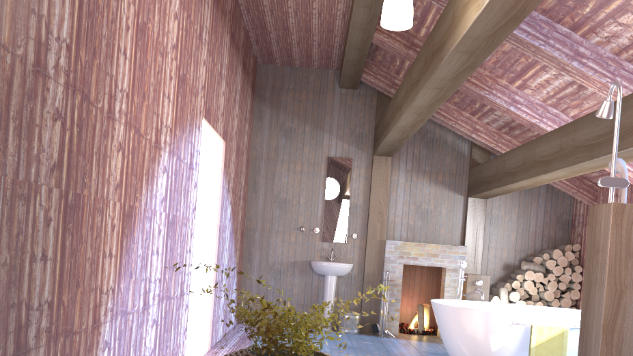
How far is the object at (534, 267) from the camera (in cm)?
816.9
